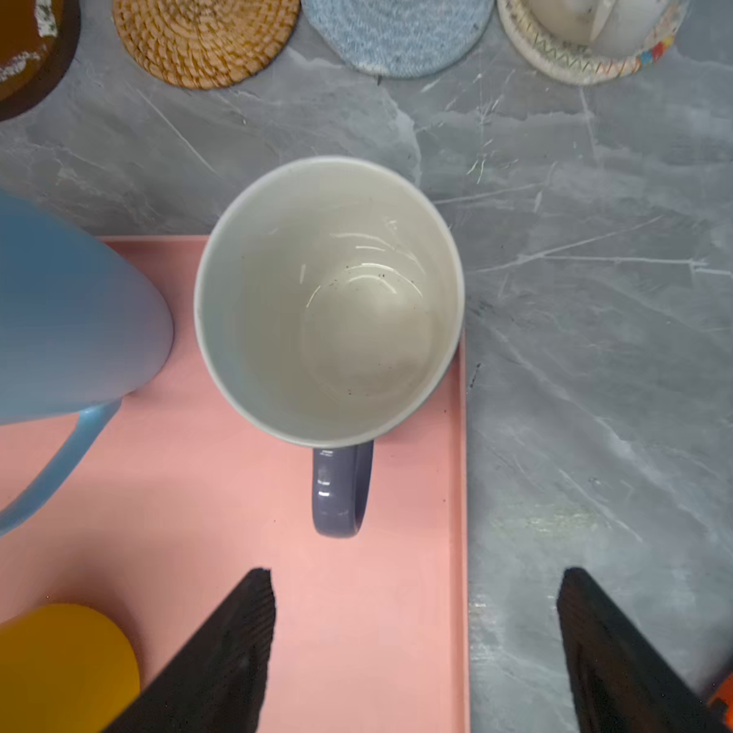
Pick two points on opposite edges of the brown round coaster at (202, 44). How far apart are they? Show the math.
Real size ≈ 9.1 cm
Edges: (123, 44), (284, 44)
Size in the image = 284 - 123 = 161 px
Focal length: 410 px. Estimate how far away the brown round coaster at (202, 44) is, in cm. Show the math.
Depth = focal length · real size / size in the image = 410 · 9.1 / 161 = 23.2 cm
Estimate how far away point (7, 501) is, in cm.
21.4
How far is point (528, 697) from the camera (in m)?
0.204
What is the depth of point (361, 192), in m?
0.144
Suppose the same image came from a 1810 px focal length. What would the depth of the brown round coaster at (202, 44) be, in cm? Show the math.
Depth = focal length · real size / size in the image = 1810 · 9.1 / 161 = 102.3 cm
